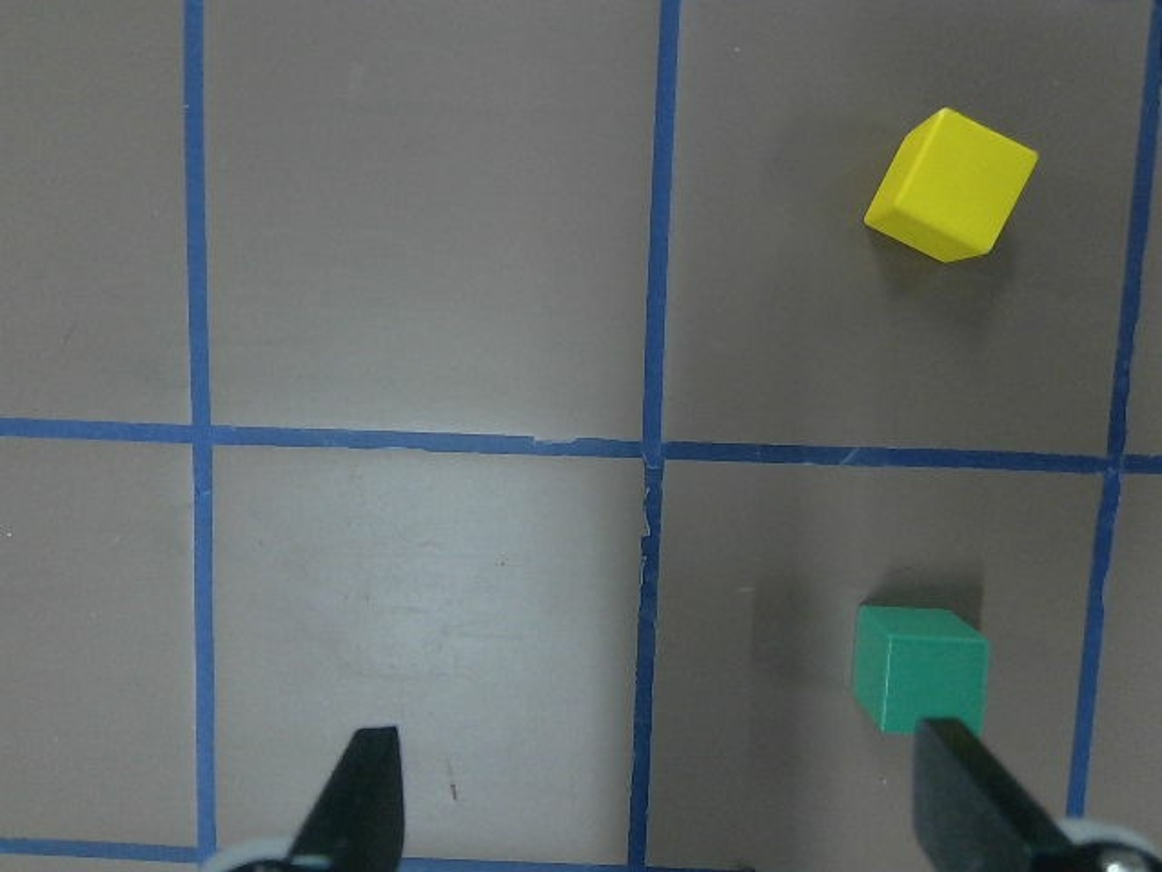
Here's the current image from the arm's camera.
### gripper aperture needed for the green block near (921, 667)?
In reality, the green block near (921, 667) is 6.4 cm wide.

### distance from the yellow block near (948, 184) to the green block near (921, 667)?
distance from the yellow block near (948, 184) to the green block near (921, 667) is roughly 22.5 cm

